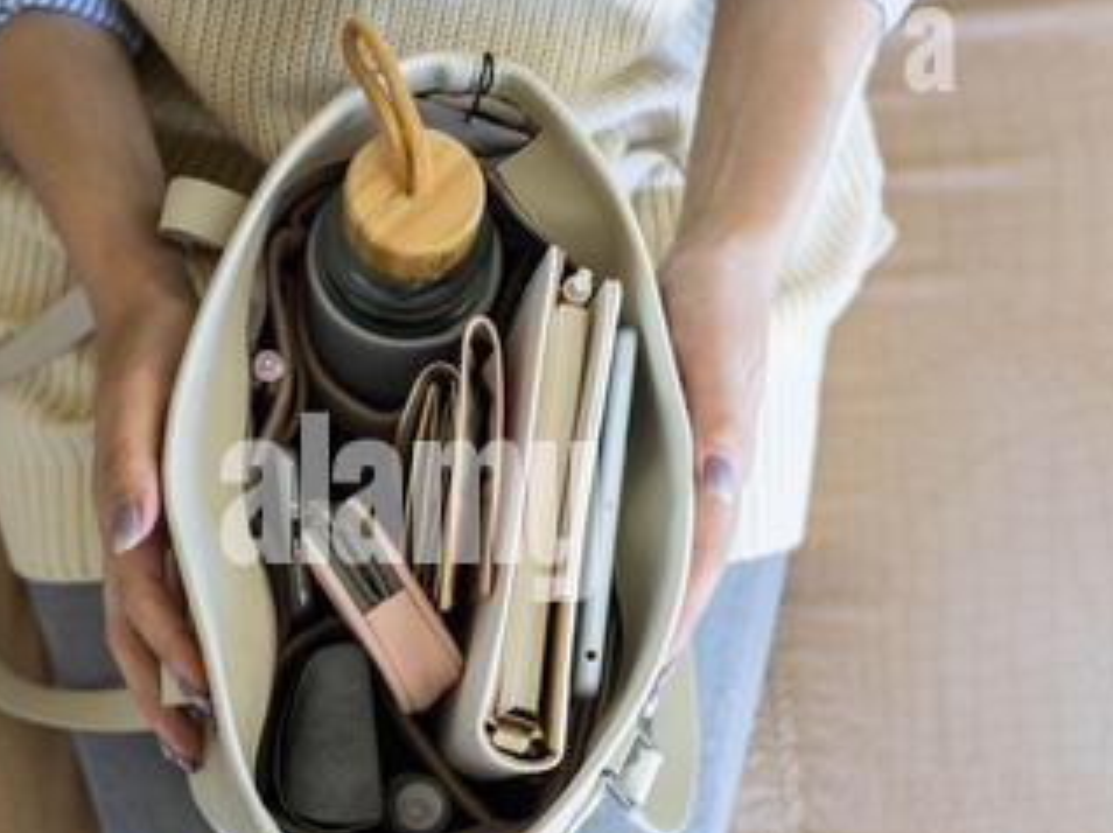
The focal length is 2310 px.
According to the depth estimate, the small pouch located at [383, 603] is 806 millimeters from the camera.
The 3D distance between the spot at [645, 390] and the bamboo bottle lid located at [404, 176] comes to 116 millimeters.
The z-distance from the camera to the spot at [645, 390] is 812 millimeters.
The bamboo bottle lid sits 772 millimeters from the camera.
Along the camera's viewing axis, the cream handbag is 820 millimeters out.
